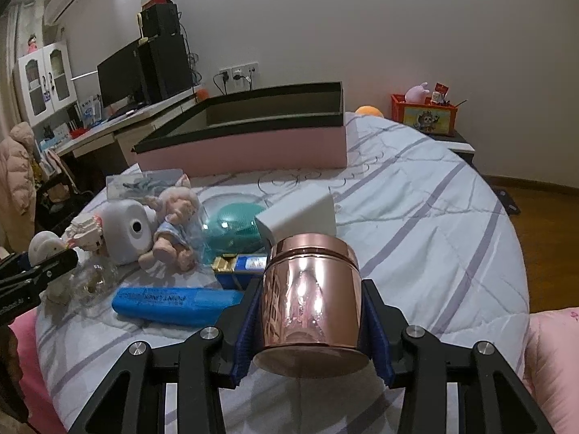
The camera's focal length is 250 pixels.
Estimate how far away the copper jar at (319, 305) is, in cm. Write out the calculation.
Real size ~ 3.8 cm
Edge pixels: (260, 305), (360, 305)
Apparent size = 360 - 260 = 100 px
Distance from the camera = focal length * real size / apparent size = 250 * 3.8 / 100 = 9.5 cm
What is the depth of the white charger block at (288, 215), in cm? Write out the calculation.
Real size ~ 5.4 cm
Edge pixels: (255, 221), (334, 208)
Apparent size = sqrt((334 - 255)**2 + (221 - 208)**2) = 80 px
Distance from the camera = focal length * real size / apparent size = 250 * 5.4 / 80 = 16.9 cm
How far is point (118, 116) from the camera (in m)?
1.172
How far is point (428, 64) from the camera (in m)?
1.054
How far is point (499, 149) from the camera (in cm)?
126.8
